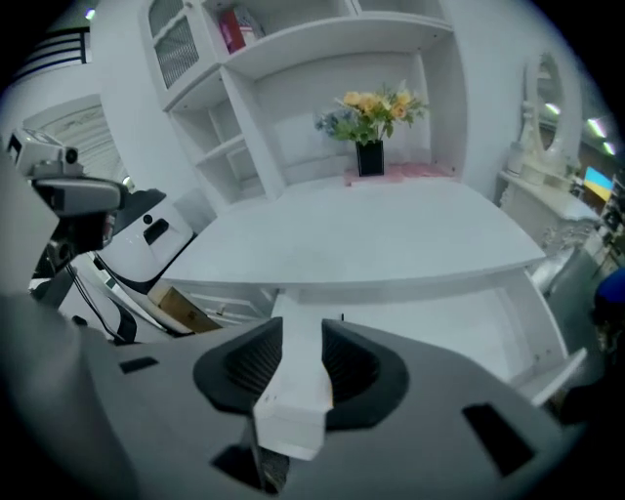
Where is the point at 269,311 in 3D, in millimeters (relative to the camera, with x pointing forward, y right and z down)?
(341, -91, 151)

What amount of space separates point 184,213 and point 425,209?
1.408 m

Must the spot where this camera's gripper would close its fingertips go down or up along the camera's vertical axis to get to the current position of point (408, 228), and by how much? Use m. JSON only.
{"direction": "up", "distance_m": 0.096}

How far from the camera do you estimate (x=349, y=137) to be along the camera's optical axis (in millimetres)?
451

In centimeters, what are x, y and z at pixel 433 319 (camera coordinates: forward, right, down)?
(22.7, 25.6, 14.2)

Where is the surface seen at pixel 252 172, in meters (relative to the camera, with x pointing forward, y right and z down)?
(0.705, -0.285, -0.408)

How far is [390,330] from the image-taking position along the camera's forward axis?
24.5 cm

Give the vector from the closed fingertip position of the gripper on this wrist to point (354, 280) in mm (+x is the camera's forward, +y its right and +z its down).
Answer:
(104, 78, -6)

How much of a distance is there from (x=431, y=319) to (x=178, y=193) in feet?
4.694

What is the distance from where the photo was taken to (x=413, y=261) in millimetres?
204

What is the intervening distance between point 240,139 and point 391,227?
51.5 cm

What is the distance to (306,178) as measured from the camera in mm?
674

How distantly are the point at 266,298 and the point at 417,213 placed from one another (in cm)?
38.4

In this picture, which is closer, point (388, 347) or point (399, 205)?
point (388, 347)

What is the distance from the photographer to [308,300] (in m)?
0.343

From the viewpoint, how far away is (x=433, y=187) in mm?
355

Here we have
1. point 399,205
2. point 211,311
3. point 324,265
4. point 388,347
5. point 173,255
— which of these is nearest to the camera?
point 388,347

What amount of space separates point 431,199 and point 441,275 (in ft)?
0.835

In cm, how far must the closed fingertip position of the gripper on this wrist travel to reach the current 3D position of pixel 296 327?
22.5

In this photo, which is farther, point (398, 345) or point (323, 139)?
point (323, 139)

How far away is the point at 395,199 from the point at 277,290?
37.2cm

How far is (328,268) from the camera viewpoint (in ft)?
0.789

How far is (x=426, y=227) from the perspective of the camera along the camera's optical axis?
9.77 inches

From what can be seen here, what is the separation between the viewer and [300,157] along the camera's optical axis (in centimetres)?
63.0

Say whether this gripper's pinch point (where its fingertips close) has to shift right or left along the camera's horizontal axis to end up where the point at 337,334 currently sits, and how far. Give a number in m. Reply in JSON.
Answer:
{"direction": "right", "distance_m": 0.027}

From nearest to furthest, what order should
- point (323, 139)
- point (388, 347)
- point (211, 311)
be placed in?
point (388, 347) → point (211, 311) → point (323, 139)
